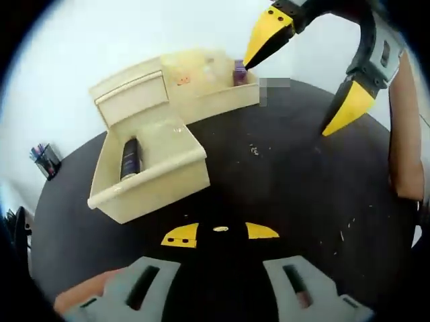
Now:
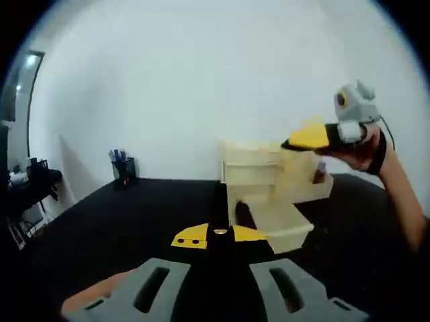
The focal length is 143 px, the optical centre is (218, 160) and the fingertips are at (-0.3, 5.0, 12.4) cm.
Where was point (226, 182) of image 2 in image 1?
[107, 122]
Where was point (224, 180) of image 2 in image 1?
[105, 121]
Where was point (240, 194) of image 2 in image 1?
[129, 130]
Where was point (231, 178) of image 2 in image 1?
[110, 114]
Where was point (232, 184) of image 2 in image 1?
[114, 122]
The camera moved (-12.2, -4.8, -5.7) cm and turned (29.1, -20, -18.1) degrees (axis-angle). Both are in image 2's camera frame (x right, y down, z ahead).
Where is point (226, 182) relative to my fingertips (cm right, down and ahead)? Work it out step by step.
Match in image 1: (107, 122)
Lens distortion: too large to triangulate
Estimated depth ≈ 32.2 cm
Right of the camera = (x − centre x) × depth / focal length = (226 − 218) × 32.2 / 143 = 1.8 cm
Down from the camera = (y − centre y) × depth / focal length = (182 − 160) × 32.2 / 143 = 5.0 cm
Offset = (right, down, depth) − fingertips = (1.8, 5.0, 32.2) − (-0.3, 5.0, 12.4) = (2.1, 0.0, 19.8) cm
Between the fingers? no
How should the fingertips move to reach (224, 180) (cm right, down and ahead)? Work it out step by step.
Match in image 1: (105, 121)
Lens distortion: too large to triangulate
Estimated depth ≈ 32.2 cm
Right of the camera = (x − centre x) × depth / focal length = (224 − 218) × 32.2 / 143 = 1.4 cm
Down from the camera = (y − centre y) × depth / focal length = (180 − 160) × 32.2 / 143 = 4.5 cm
Offset = (right, down, depth) − fingertips = (1.4, 4.5, 32.2) − (-0.3, 5.0, 12.4) = (1.7, -0.5, 19.8) cm
Between the fingers? no
